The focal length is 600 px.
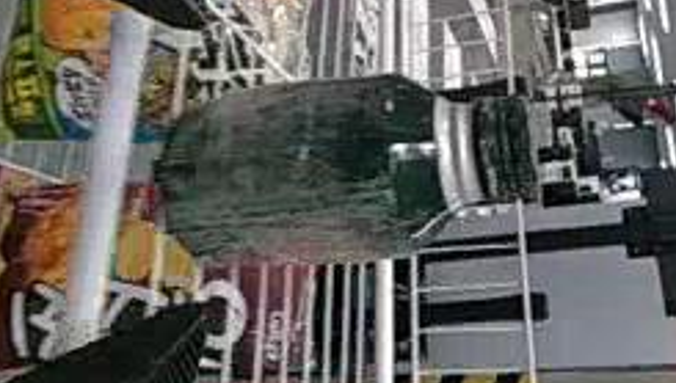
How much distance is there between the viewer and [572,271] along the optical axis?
1.921 metres

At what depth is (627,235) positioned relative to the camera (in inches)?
46.19

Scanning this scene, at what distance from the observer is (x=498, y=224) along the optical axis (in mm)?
1989

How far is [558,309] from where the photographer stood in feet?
6.241

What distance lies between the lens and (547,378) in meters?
1.873

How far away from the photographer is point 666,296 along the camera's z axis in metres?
1.218

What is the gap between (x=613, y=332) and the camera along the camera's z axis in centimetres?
180.9

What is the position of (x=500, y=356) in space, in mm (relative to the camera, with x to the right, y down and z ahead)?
(540, 549, 1948)

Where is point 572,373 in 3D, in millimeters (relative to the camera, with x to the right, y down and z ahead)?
(749, 585, 1845)

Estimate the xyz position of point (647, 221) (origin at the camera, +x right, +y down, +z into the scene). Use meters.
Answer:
(0.643, 0.065, 1.167)

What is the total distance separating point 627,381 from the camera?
1768 mm

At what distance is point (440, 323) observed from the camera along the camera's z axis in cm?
158.4
